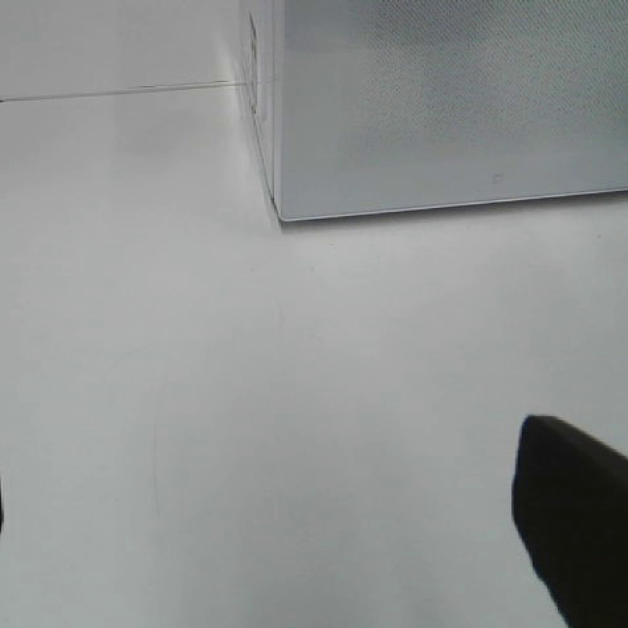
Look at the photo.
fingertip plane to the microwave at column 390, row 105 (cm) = 38.5
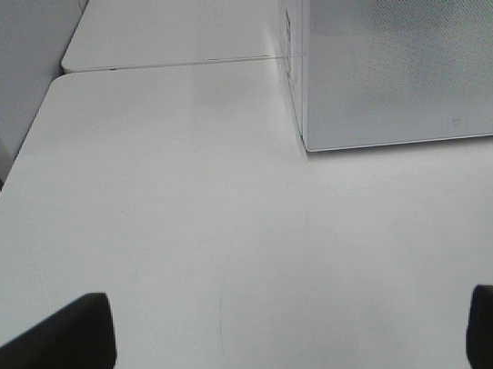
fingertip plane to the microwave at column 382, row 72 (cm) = 38.5
